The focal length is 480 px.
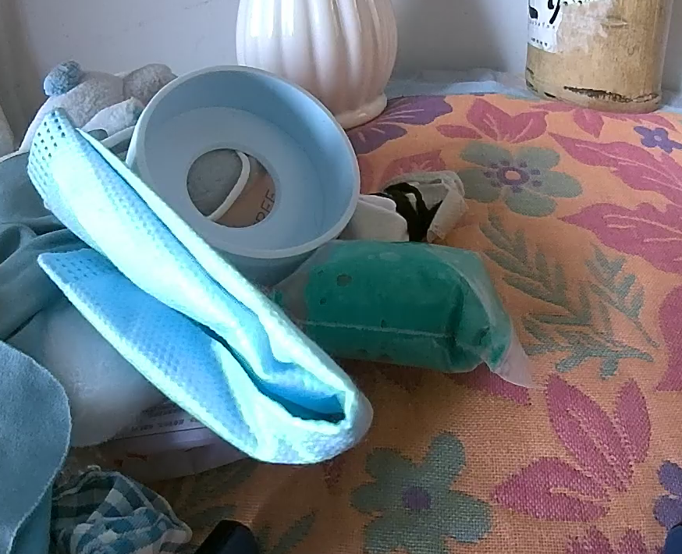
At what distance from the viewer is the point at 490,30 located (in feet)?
1.063

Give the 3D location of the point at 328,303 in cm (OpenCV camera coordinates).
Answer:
(-0.3, 0.6, 11.7)

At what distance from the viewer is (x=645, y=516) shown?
88 millimetres

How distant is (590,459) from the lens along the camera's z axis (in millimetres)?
103

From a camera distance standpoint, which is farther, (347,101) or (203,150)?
(347,101)

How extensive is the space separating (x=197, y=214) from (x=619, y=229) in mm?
154

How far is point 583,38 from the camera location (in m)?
0.240

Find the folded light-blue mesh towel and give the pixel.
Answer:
(204, 303)

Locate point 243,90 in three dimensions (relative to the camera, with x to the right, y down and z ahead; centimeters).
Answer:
(-3.3, -5.9, 14.2)

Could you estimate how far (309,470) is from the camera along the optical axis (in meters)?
0.119

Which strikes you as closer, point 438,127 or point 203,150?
point 203,150

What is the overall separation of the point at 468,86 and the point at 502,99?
0.116 feet

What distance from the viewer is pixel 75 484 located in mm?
83

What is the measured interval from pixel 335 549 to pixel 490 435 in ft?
0.164

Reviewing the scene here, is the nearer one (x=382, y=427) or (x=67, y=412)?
(x=67, y=412)

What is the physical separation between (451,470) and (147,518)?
0.242ft

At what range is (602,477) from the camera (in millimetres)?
99

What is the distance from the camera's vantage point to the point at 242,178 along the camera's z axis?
0.145 metres
